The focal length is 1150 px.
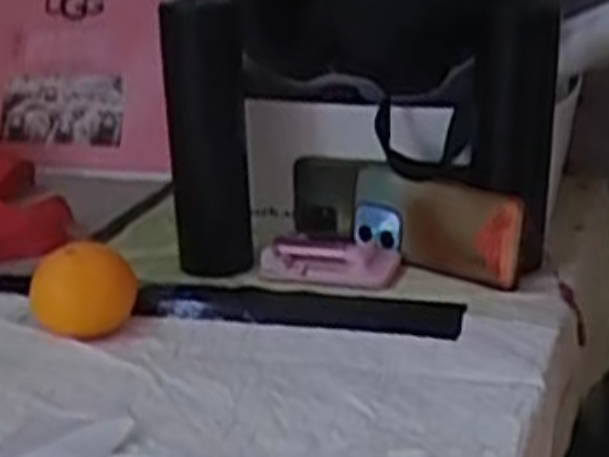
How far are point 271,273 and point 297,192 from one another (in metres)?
0.102

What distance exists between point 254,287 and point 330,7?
0.973 ft

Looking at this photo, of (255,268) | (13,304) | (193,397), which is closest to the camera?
(193,397)

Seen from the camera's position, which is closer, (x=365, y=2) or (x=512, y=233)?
(x=512, y=233)

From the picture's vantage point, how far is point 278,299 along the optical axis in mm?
854

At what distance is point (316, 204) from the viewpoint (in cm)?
95.9

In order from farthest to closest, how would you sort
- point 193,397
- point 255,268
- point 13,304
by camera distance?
point 255,268 → point 13,304 → point 193,397

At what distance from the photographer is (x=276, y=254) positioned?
0.895 m

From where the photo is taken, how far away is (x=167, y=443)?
0.685 m

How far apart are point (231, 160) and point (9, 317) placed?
212 mm

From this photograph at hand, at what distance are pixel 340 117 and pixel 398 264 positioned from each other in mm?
121

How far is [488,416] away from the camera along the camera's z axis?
69.8 cm

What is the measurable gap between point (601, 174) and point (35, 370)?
1.687 ft

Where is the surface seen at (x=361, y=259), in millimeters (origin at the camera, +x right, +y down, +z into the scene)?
(44, 24, 880)

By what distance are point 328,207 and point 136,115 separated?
297mm

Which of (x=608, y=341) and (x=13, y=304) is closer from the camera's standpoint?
(x=13, y=304)

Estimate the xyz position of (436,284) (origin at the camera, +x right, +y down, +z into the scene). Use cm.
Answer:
(10.1, 4.2, 87.9)

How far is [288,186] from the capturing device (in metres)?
0.961

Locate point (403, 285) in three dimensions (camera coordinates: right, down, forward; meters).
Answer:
(0.075, 0.044, 0.879)

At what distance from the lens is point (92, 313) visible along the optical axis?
0.800m

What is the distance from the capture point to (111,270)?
81.0cm

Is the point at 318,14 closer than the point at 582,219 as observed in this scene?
No

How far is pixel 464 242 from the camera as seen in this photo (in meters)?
0.872
